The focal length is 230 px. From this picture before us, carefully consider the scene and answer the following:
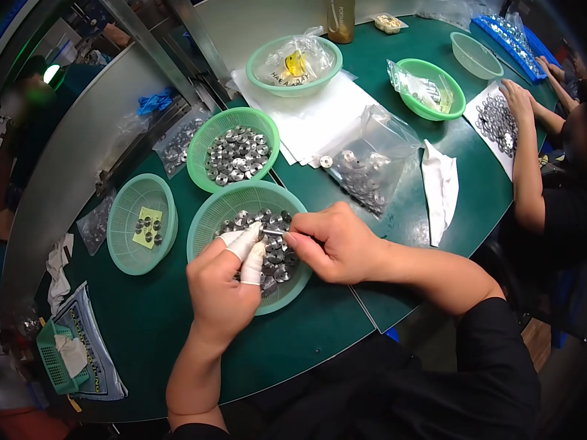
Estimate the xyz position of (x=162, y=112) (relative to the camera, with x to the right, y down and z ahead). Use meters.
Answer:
(-0.279, -0.236, 0.387)

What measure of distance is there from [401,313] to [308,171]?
28.6cm

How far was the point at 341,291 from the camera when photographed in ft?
1.08

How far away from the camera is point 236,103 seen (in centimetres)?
43.1

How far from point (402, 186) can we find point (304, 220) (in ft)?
0.72

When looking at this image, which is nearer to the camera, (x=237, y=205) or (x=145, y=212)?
(x=237, y=205)

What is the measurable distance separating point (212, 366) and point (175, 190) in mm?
333

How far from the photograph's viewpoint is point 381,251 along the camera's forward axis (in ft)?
0.79

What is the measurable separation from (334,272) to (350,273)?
1.9cm

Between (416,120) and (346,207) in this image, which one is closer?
(346,207)

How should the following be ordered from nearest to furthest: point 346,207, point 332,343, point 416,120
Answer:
point 346,207, point 332,343, point 416,120

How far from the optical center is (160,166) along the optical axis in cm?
43.0

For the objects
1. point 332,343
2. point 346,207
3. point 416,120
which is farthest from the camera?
point 416,120

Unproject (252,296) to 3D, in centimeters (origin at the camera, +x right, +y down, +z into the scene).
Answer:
(-4.0, 7.8, 21.6)

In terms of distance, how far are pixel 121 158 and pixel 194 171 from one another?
0.22 m

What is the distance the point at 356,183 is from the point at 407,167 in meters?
0.11

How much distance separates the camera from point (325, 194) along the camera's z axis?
374 mm

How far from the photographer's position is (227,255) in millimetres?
204

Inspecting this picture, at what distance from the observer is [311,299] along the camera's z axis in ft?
1.09

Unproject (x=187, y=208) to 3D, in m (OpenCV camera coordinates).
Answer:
(-0.199, -0.022, 0.393)

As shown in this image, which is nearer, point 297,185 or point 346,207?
point 346,207

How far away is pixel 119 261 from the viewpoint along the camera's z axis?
327 mm

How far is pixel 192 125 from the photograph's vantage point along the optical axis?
42.2cm
